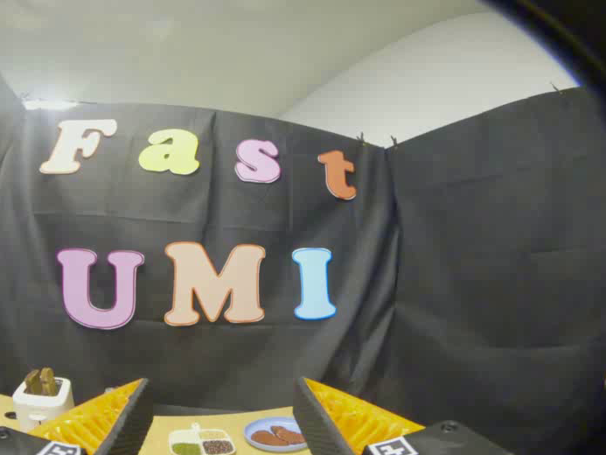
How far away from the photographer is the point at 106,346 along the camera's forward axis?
0.695 meters

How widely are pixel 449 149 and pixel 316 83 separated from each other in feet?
5.762

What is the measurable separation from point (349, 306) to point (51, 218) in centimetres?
123.4

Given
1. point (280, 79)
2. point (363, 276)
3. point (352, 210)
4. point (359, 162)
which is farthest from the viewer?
point (280, 79)

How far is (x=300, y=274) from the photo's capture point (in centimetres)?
109.0

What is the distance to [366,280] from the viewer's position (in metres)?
1.182

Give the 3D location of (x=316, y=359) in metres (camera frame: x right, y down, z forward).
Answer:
(0.075, 0.545, 0.955)

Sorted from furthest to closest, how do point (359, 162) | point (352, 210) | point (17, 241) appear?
point (359, 162)
point (352, 210)
point (17, 241)

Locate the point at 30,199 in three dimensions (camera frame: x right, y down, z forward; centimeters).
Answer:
(-102.8, -18.6, 73.7)

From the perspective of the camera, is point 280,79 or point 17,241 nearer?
point 17,241

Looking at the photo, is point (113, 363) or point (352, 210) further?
point (352, 210)

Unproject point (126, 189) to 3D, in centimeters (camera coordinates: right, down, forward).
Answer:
(-65.3, -19.2, 93.6)

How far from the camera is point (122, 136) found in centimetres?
101.9

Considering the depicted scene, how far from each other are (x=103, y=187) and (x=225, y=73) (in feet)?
6.459

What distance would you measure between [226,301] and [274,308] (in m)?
0.176

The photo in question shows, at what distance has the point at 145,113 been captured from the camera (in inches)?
43.92

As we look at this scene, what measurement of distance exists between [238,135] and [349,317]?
1.034 metres

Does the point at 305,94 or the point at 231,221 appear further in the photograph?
the point at 305,94

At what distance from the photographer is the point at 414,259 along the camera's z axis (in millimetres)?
1275

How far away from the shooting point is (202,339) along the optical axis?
2.763ft

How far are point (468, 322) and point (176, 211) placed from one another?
1252 mm

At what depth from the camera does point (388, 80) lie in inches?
69.78

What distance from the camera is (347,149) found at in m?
1.547
